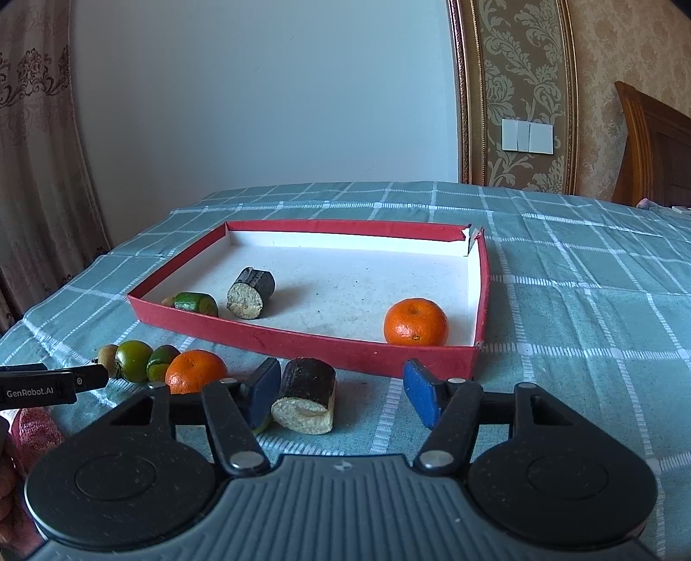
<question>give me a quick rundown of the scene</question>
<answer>A black gripper with blue finger pads is in front of a bed with a shallow red-rimmed box on it. Orange fruit, small green fruit and dark-skinned cut chunks are split between the inside of the box and the cover in front of it. Behind are a plain pale wall, a patterned wall panel and part of a wooden headboard.</answer>
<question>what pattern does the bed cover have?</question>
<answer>It has pale whitish lines crossing in a grid over a blue-green fabric.</answer>
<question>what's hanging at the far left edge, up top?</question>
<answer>A patterned curtain.</answer>
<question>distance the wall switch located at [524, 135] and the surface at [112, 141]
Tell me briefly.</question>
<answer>Straight line: 131 cm.</answer>
